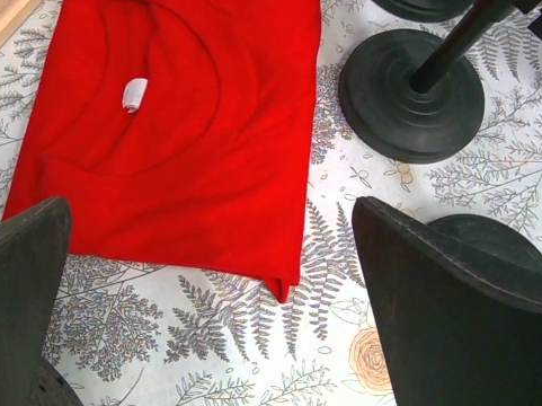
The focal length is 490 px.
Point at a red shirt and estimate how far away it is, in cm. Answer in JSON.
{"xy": [190, 16], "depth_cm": 36.1}
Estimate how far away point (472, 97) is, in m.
0.36
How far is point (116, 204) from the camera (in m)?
0.32
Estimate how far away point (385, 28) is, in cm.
40.4
